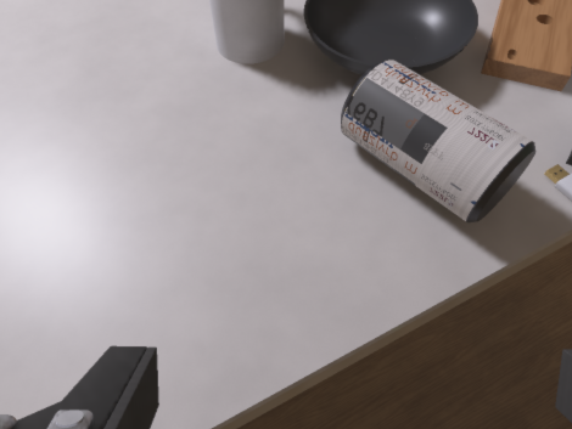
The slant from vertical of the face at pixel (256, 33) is 0 degrees.
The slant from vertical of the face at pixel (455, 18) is 37 degrees.
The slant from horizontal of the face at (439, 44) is 34 degrees.
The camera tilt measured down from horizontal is 57 degrees.
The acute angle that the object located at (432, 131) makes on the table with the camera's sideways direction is 46 degrees.
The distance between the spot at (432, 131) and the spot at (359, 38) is 7 inches.
